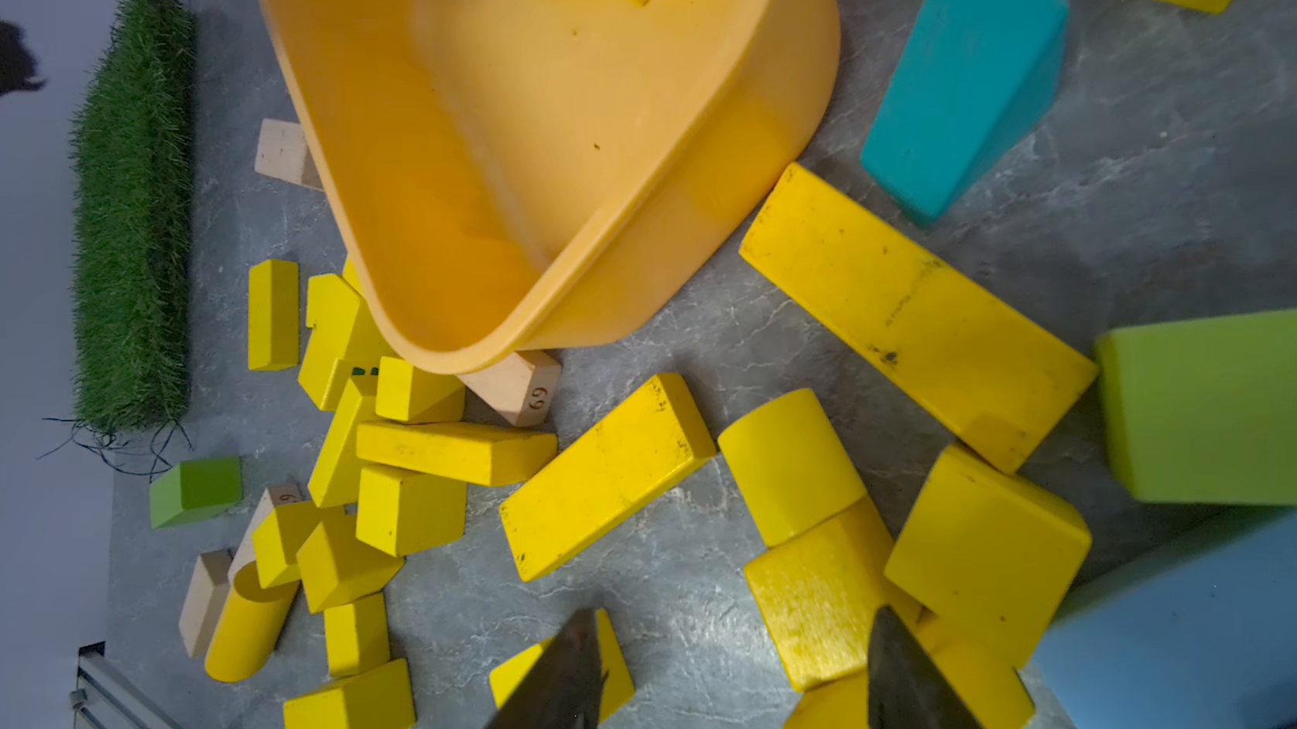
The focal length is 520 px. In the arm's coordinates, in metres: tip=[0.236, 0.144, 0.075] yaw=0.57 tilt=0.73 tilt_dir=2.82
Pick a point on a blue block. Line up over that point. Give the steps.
Blue block: at (1237, 650)
Where the gripper would land: (801, 584)
Offset right in the picture ≈ 0.082 m
Offset up in the picture ≈ -0.002 m
Picture right, in the arm's axes = (cos(yaw), sin(yaw)) = (cos(0.57), sin(0.57)) = (0.842, 0.540)
Picture up, in the arm's axes = (-sin(yaw), cos(yaw)) = (-0.540, 0.842)
Move = offset right × picture right + offset up × picture up = 0.082 × (0.842, 0.540) + (-0.002) × (-0.540, 0.842) = (0.070, 0.043) m
New position = tip + move = (0.236, 0.144) + (0.070, 0.043) = (0.306, 0.187) m
Distance to move = √(0.070² + 0.043²) = 0.082 m
Lined up before the move (within 0.02 m)? 0.082 ≥ 0.02, so no
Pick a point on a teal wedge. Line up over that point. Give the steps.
Teal wedge: at (961, 70)
Where the gripper would land: (801, 584)
Offset right in the picture ≈ 0.038 m
Offset up in the picture ≈ 0.110 m
Picture right, in the arm's axes = (cos(yaw), sin(yaw)) = (cos(0.57), sin(0.57)) = (0.842, 0.540)
Picture up, in the arm's axes = (-sin(yaw), cos(yaw)) = (-0.540, 0.842)
Move = offset right × picture right + offset up × picture up = 0.038 × (0.842, 0.540) + 0.110 × (-0.540, 0.842) = (-0.027, 0.113) m
New position = tip + move = (0.236, 0.144) + (-0.027, 0.113) = (0.209, 0.257) m
Distance to move = √((-0.027)² + 0.113²) = 0.116 m
Lined up before the move (within 0.02 m)? 0.116 ≥ 0.02, so no
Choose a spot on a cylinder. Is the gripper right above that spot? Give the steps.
Cylinder: at (791, 461)
Where the gripper would land: (801, 584)
Offset right in the picture ≈ -0.003 m
Offset up in the picture ≈ 0.027 m
Picture right, in the arm's axes = (cos(yaw), sin(yaw)) = (cos(0.57), sin(0.57)) = (0.842, 0.540)
Picture up, in the arm's axes = (-sin(yaw), cos(yaw)) = (-0.540, 0.842)
Move = offset right × picture right + offset up × picture up = -0.003 × (0.842, 0.540) + 0.027 × (-0.540, 0.842) = (-0.017, 0.021) m
New position = tip + move = (0.236, 0.144) + (-0.017, 0.021) = (0.219, 0.165) m
Distance to move = √((-0.017)² + 0.021²) = 0.027 m
Lined up (within 0.02 m)? 0.027 ≥ 0.02, so no
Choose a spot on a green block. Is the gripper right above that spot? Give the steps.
Green block: at (1226, 407)
Where the gripper would land: (801, 584)
Offset right in the picture ≈ 0.079 m
Offset up in the picture ≈ 0.041 m
Picture right, in the arm's axes = (cos(yaw), sin(yaw)) = (cos(0.57), sin(0.57)) = (0.842, 0.540)
Picture up, in the arm's axes = (-sin(yaw), cos(yaw)) = (-0.540, 0.842)
Move = offset right × picture right + offset up × picture up = 0.079 × (0.842, 0.540) + 0.041 × (-0.540, 0.842) = (0.044, 0.077) m
New position = tip + move = (0.236, 0.144) + (0.044, 0.077) = (0.280, 0.221) m
Distance to move = √(0.044² + 0.077²) = 0.089 m
Lined up (within 0.02 m)? 0.089 ≥ 0.02, so no
